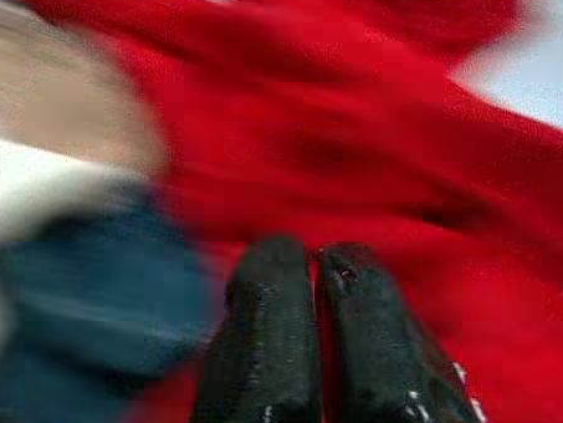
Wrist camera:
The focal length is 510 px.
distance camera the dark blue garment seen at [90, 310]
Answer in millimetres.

Roughly 157 millimetres.

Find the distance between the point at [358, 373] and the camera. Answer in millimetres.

Roughly 62 millimetres.

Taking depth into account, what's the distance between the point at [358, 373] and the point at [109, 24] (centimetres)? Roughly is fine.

The distance is about 27 centimetres.

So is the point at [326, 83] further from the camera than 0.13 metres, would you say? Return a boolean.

True

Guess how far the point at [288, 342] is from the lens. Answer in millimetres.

The camera is 64 millimetres from the point at [288, 342].

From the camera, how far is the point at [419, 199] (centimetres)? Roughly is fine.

About 21 centimetres from the camera.

